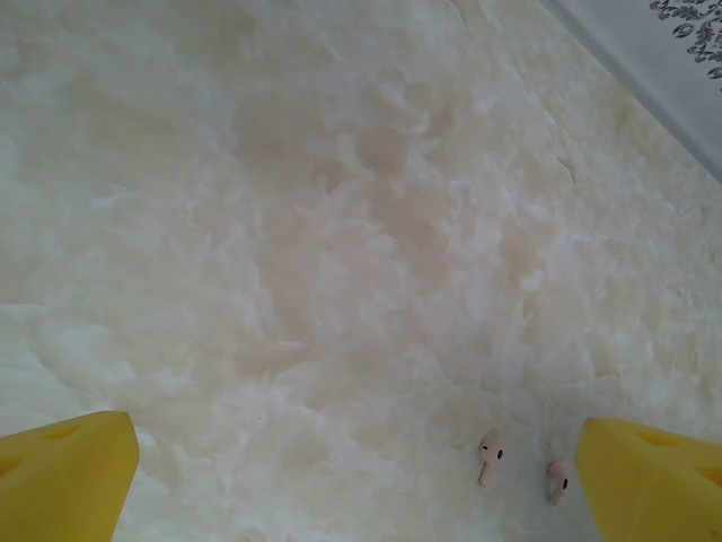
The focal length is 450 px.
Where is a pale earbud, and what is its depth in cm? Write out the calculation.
Pixel: (490, 448)
Edge pixels: (491, 429), (491, 478)
Apparent size = 478 - 429 = 49 px
Real size: about 3.2 cm
Depth = focal length * real size / apparent size = 450 * 3.2 / 49 = 29.4 cm
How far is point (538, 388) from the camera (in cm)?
33.6
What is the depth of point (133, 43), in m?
0.23
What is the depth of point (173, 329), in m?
0.23
